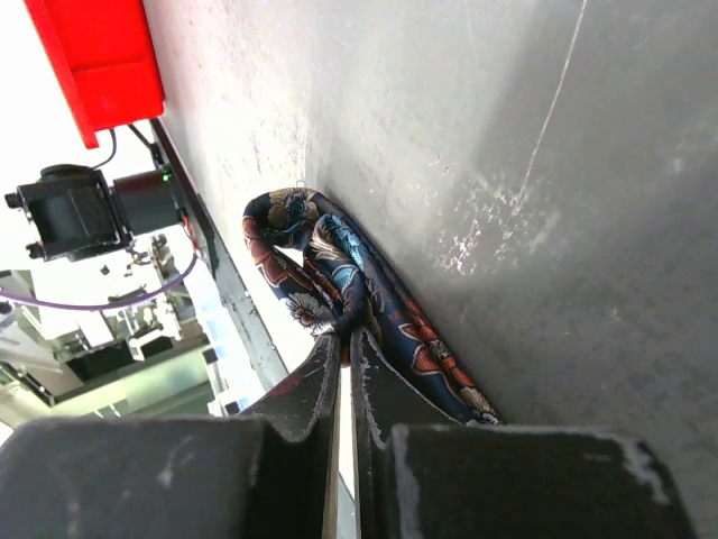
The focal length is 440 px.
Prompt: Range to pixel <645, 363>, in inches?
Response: Somewhere near 3 inches.

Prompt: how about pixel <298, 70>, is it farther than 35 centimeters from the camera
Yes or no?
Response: no

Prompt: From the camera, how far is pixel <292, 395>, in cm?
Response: I'd estimate 9 centimeters.

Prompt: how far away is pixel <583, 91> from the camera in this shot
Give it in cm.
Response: Pixel <583, 91> sits about 6 centimeters away.

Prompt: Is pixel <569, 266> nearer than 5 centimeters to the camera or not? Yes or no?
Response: no

